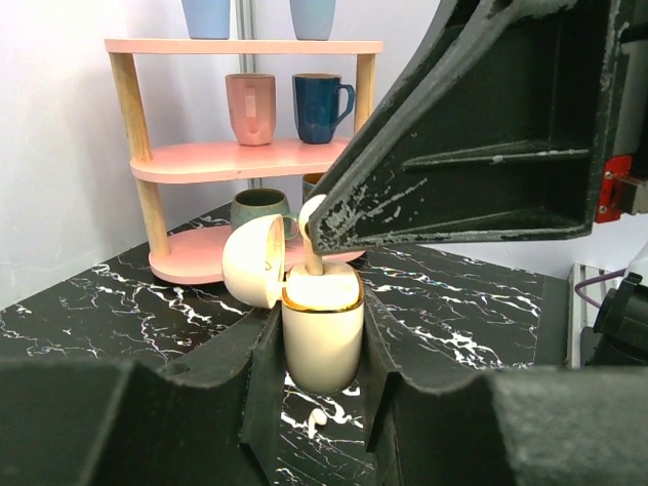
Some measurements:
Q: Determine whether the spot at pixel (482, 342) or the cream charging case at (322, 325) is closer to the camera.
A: The cream charging case at (322, 325).
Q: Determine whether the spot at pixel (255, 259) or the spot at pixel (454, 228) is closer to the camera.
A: The spot at pixel (255, 259).
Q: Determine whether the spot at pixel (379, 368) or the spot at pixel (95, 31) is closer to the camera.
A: The spot at pixel (379, 368).
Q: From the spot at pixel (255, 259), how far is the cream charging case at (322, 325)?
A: Roughly 23 millimetres.
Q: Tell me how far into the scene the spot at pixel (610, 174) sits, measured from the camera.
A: Roughly 109 millimetres.
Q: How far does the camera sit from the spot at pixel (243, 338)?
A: Roughly 94 millimetres.
